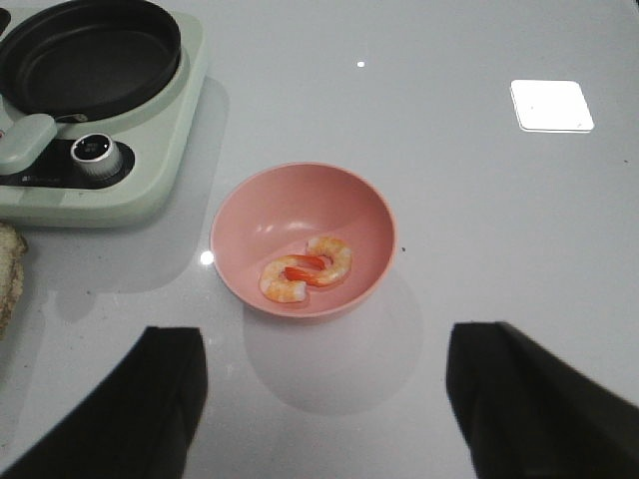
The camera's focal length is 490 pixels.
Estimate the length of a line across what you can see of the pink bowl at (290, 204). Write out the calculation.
Physical size ≈ 13.3 cm
Edge pixels: (211, 240), (395, 240)
Size in pixels = 395 - 211 = 184 px
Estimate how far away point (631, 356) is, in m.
0.364
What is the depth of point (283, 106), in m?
0.523
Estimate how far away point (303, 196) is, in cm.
40.7
